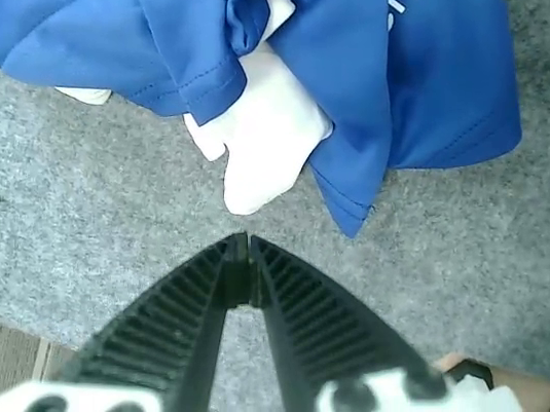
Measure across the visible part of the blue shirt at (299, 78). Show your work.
Physical span ~ 19.9 cm
Opposite edges: (13, 78), (515, 78)
Apparent span = 515 - 13 = 502 px
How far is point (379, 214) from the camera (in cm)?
24.3
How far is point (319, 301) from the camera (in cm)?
10.1
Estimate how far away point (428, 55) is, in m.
0.20
